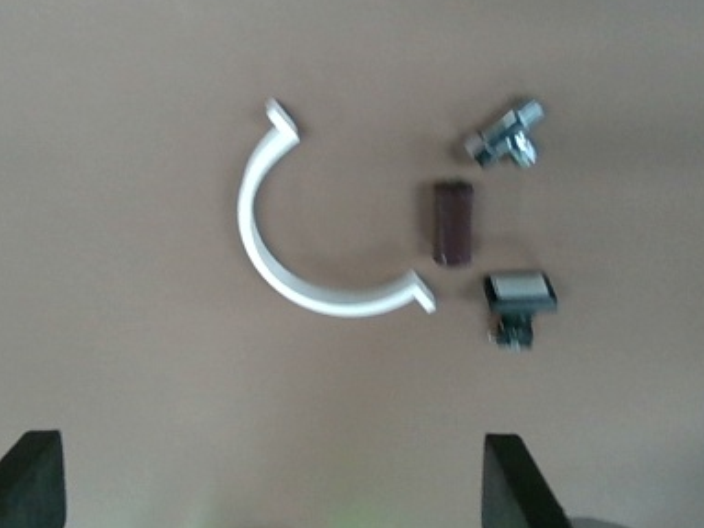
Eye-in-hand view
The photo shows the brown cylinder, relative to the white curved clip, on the right.
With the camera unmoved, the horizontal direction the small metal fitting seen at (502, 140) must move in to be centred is left.
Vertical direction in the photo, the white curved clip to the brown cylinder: up.
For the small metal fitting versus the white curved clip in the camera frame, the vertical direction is up.
